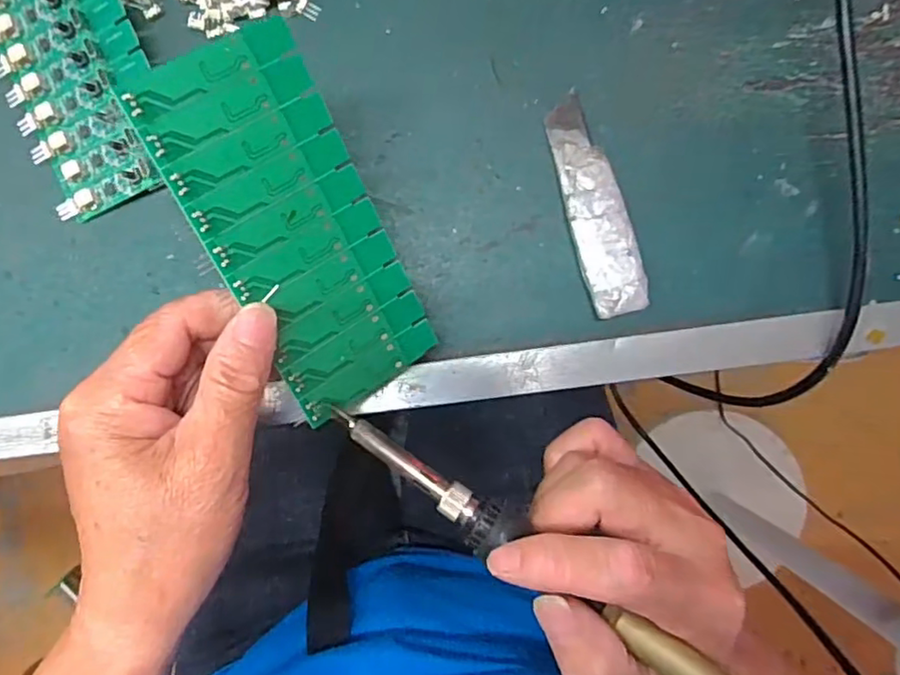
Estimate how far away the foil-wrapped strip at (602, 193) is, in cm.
27.3
